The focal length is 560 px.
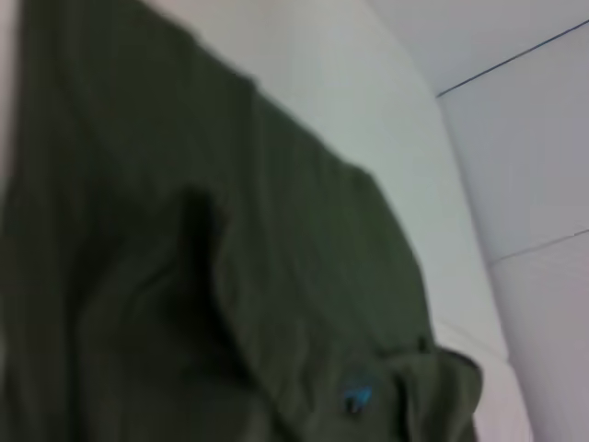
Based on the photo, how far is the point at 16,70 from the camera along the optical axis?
29.2cm

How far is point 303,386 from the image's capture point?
1.297ft

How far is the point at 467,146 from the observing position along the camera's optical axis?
3.613ft

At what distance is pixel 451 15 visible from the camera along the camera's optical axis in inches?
38.79

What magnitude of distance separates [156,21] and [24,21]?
0.124 metres

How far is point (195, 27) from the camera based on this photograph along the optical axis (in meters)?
0.468

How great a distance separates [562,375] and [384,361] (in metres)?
0.500

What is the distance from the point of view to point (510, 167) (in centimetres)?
103.3

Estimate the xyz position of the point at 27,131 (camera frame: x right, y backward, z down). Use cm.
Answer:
(-13.0, -28.2, -4.7)

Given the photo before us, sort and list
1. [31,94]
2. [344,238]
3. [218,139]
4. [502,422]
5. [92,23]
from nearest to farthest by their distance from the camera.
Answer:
[31,94] → [92,23] → [218,139] → [344,238] → [502,422]

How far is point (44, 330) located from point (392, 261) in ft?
1.454

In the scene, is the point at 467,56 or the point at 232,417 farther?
the point at 467,56

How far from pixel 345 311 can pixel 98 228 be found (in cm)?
25.4

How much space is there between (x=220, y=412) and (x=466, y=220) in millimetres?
809

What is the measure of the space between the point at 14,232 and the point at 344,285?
1.028ft

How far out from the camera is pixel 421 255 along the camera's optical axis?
0.739 m

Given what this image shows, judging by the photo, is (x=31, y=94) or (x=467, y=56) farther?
(x=467, y=56)

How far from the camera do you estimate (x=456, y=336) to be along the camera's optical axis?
0.732 metres

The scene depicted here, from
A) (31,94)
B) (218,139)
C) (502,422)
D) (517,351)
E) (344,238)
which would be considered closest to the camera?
(31,94)

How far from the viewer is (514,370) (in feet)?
2.993

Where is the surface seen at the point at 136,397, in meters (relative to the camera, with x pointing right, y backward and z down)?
(-0.073, -0.274, 0.084)

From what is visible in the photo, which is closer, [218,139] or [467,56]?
[218,139]

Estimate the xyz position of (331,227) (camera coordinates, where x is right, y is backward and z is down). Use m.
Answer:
(0.041, -0.536, 0.003)
